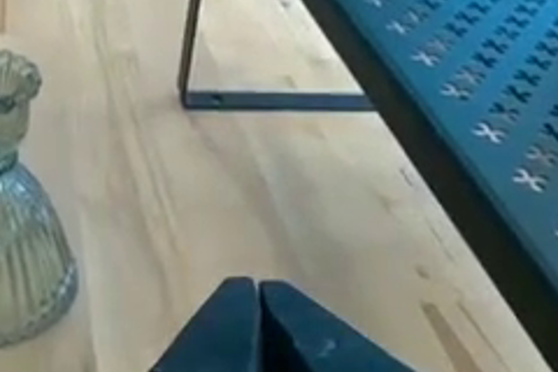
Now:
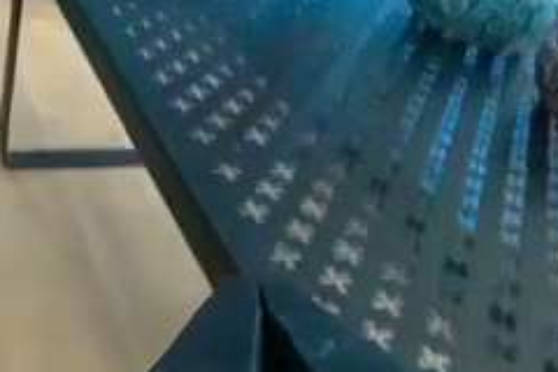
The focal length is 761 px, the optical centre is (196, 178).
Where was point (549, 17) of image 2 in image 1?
out of view
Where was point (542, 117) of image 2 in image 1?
out of view
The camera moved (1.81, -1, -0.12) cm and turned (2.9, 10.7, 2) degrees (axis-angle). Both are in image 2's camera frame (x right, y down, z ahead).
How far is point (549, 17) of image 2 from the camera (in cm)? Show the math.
In image 1: out of view, so can't triangulate
Depth by eye ≈ 28.4 cm
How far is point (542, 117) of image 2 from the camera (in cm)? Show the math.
In image 1: out of view, so can't triangulate
Depth by eye ≈ 25.4 cm
